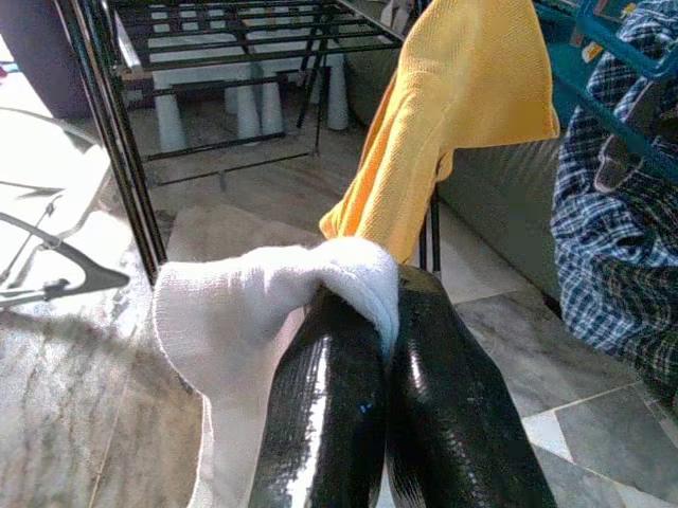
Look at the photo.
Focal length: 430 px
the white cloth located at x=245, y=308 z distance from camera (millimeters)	83
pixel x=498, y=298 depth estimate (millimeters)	1054
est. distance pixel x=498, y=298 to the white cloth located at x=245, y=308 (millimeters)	1054
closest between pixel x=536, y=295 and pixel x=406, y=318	pixel x=406, y=318
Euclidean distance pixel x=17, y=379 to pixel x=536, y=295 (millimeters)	1131
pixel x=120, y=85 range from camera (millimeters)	598
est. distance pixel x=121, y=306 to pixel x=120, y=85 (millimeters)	499
